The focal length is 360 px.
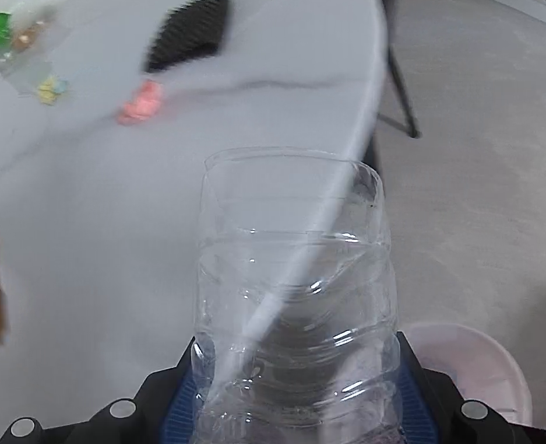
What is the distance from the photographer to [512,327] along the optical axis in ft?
2.565

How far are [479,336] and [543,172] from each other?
91.9 cm

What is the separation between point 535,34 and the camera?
1207mm

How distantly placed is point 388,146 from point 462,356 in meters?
0.840

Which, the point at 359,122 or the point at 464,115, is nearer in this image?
the point at 359,122

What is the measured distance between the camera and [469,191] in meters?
0.987

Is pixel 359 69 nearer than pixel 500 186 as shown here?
Yes

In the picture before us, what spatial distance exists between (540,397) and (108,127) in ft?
3.582

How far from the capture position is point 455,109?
1133 millimetres

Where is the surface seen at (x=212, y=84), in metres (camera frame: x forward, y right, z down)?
(0.332, -0.060, -0.135)

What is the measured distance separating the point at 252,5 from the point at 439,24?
141.1cm

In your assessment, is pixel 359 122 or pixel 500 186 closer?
pixel 359 122

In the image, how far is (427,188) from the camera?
1.032m

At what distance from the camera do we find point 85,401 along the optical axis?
0.224 metres

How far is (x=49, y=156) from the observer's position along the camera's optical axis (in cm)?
37.3

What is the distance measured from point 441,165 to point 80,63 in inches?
40.20

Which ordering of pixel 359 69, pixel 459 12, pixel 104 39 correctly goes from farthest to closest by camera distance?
pixel 459 12, pixel 104 39, pixel 359 69

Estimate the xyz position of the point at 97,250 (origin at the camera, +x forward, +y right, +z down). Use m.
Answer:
(0.281, -0.150, 0.022)

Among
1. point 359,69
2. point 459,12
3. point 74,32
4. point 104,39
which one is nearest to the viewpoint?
point 359,69

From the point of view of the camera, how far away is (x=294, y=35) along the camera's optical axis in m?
0.336

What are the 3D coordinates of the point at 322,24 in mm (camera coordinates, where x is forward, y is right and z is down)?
(334, 48, -207)

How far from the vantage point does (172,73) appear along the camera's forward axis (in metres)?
0.363

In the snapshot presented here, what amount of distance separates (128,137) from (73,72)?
0.263 meters
